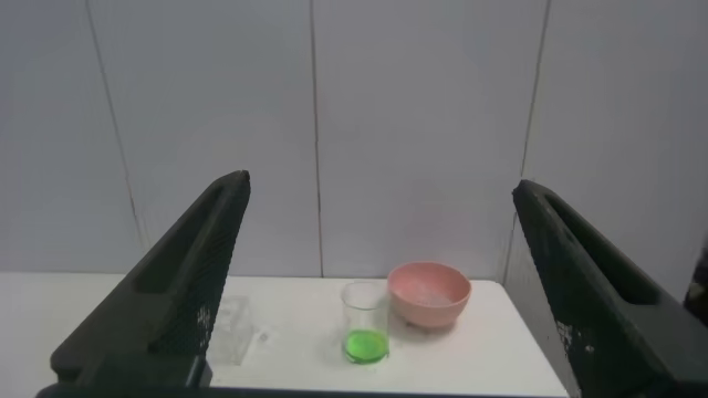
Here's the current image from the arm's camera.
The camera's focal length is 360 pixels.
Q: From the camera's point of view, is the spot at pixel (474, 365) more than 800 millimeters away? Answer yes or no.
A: No.
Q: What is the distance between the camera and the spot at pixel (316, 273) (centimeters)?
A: Approximately 79.9 centimeters.
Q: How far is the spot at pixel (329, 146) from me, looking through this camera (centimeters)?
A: 69.6 centimeters, roughly.
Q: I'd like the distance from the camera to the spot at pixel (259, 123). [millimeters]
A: Depth: 685 millimeters.
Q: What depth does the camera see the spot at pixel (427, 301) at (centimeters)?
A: Depth: 68.5 centimeters.
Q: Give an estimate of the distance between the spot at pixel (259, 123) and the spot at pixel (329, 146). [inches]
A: The distance is about 5.5 inches.
